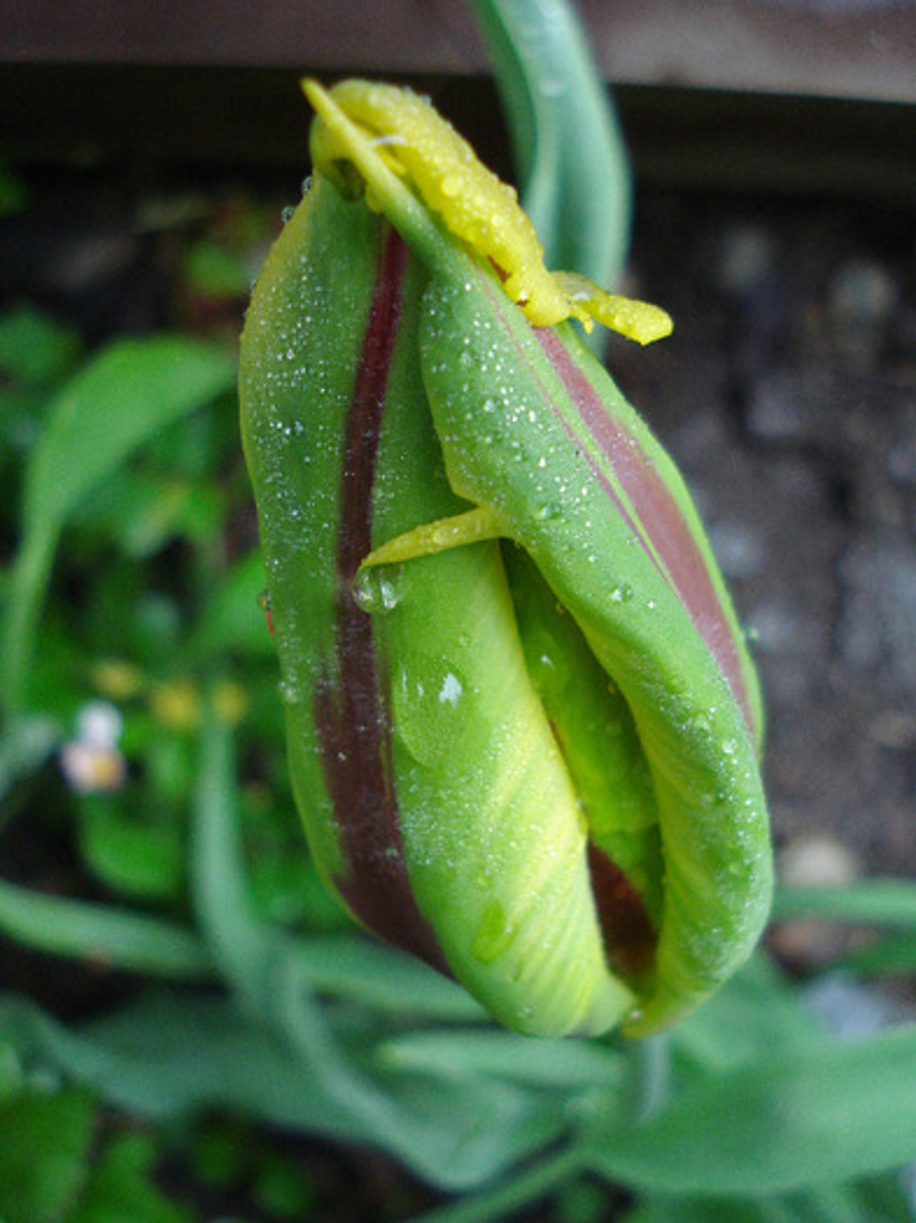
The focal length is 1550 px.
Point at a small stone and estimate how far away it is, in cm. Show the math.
Pixel: (816, 863)
Edges: (779, 863), (856, 860)
Span in the image = √((856 - 779)² + (863 - 860)²) = 77 px
True span ≈ 1.3 cm
Depth = focal length × true span / span in the image = 1550 × 1.3 / 77 = 26.2 cm
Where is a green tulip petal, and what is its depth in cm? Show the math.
Pixel: (404, 669)
Edges: (292, 222), (523, 1026)
Span in the image = √((523 - 292)² + (1026 - 222)²) = 837 px
True span ≈ 5.7 cm
Depth = focal length × true span / span in the image = 1550 × 5.7 / 837 = 10.6 cm
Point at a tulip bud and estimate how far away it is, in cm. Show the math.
Pixel: (492, 599)
Edges: (346, 82), (632, 1033)
Span in the image = √((632 - 346)² + (1033 - 82)²) = 993 px
True span ≈ 6.4 cm
Depth = focal length × true span / span in the image = 1550 × 6.4 / 993 = 10.0 cm
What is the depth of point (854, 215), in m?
0.257
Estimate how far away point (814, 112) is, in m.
0.221
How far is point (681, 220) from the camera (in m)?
0.260
